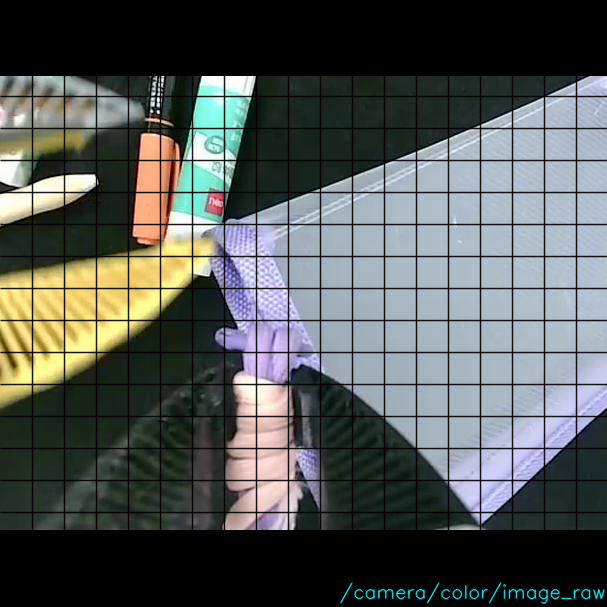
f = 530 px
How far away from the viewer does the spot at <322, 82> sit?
21.6 centimeters
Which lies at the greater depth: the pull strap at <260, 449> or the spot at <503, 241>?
the spot at <503, 241>
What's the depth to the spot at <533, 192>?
23.2 centimeters
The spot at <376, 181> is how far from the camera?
22.1 centimeters
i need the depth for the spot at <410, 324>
22.1 centimeters
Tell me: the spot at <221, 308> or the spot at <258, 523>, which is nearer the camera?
the spot at <258, 523>
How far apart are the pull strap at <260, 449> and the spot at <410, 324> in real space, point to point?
12.6 centimeters
